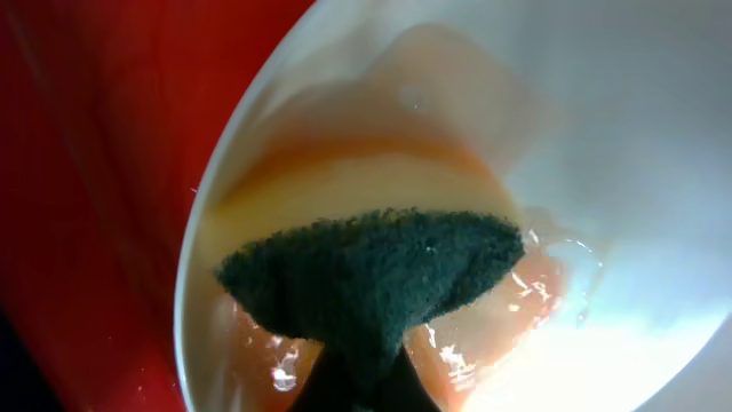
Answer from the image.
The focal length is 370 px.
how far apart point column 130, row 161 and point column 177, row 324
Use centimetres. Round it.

About 4 centimeters

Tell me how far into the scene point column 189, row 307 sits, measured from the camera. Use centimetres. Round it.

About 8 centimeters

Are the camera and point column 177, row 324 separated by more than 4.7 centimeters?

Yes

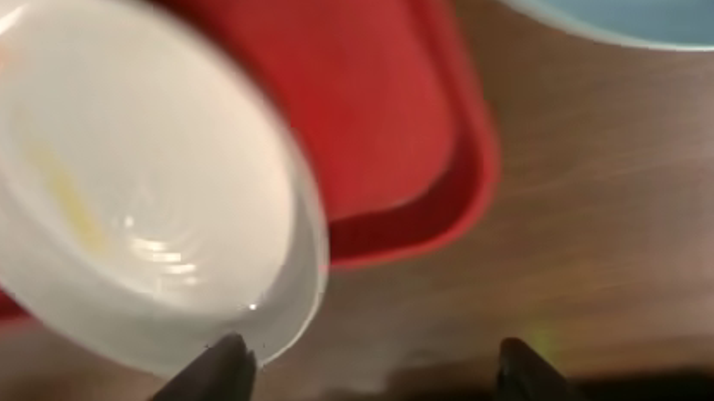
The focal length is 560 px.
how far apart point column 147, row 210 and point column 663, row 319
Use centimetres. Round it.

About 23 centimeters

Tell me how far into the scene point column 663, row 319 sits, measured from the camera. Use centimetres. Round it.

About 23 centimeters

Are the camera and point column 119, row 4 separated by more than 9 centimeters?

Yes

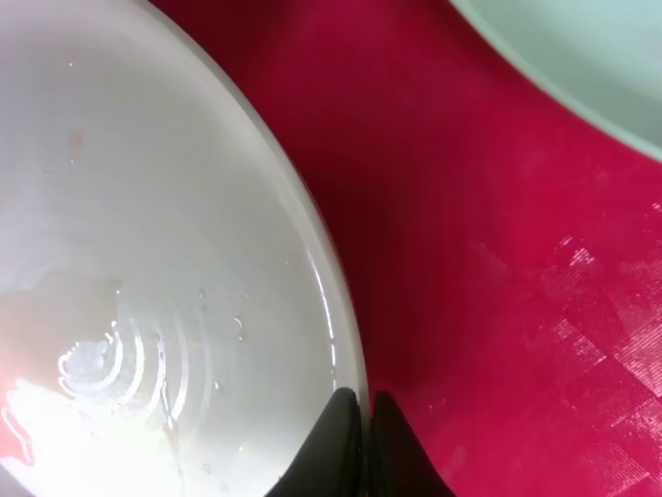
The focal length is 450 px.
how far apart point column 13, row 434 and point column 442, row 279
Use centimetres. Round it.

About 15 centimeters

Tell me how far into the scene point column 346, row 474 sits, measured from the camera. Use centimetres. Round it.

About 7 centimeters

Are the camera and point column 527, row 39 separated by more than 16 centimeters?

No

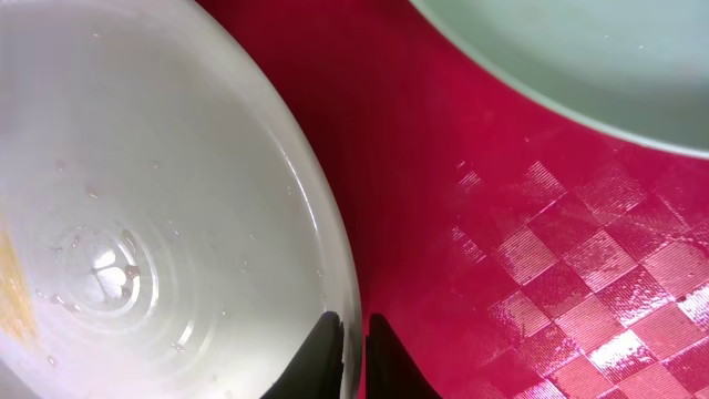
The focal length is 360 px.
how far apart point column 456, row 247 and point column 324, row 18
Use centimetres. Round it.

About 7 centimeters

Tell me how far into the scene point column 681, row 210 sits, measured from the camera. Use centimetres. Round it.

About 8 centimeters

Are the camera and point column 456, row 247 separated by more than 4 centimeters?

Yes

